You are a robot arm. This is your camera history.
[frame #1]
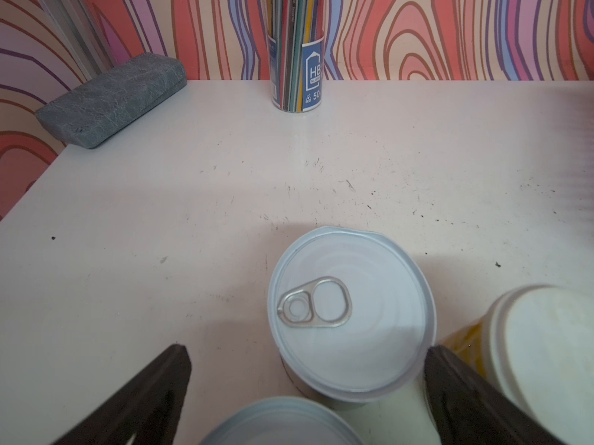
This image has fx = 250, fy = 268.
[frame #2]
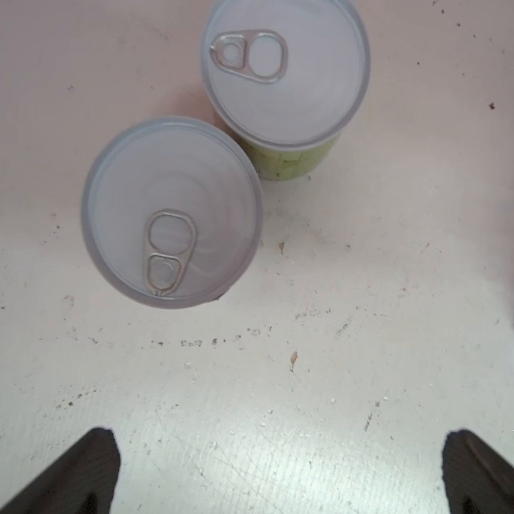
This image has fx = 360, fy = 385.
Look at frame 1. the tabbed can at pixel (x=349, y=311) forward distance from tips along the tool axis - 1.9 cm
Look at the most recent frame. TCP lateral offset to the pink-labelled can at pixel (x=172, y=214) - 4.4 cm to the left
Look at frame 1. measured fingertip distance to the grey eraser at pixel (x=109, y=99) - 33.8 cm
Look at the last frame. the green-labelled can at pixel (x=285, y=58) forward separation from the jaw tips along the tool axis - 11.1 cm
